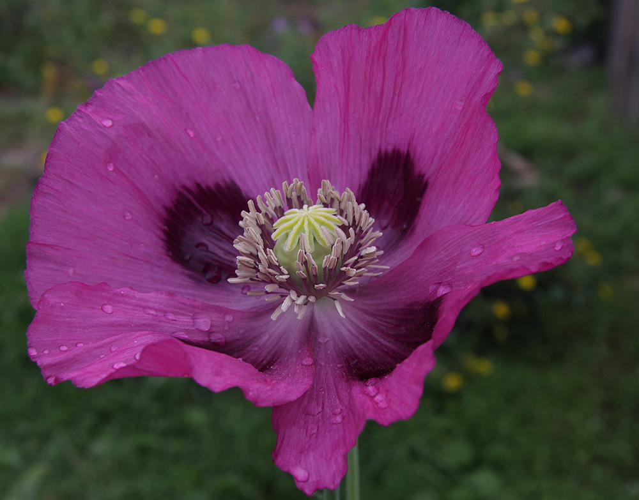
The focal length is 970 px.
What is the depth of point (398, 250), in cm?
20.3
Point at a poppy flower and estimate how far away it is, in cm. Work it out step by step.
Location: (283, 227)
Opposite edges: (30, 292), (559, 204)
Size in pixels = √((559 − 30)² + (292 − 204)²) = 536 px
Actual size ≈ 10.5 cm
Depth = focal length × actual size / size in pixels = 970 × 10.5 / 536 = 19.0 cm
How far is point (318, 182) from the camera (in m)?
0.20
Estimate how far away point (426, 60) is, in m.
0.18
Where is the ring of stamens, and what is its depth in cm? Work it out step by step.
Location: (306, 269)
Opposite edges: (237, 258), (380, 235)
Size in pixels = √((380 − 237)² + (258 − 235)²) = 145 px
Actual size ≈ 3.0 cm
Depth = focal length × actual size / size in pixels = 970 × 3.0 / 145 = 20.1 cm
